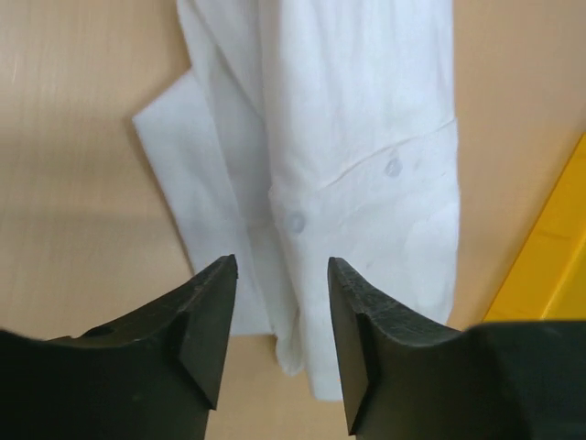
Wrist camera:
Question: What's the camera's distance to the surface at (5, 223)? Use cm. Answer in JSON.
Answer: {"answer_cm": 16.8}

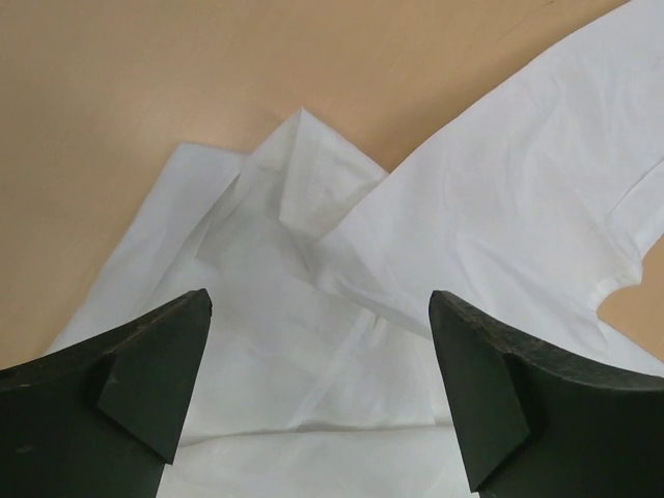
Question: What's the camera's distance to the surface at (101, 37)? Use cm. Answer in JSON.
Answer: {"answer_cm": 20.5}

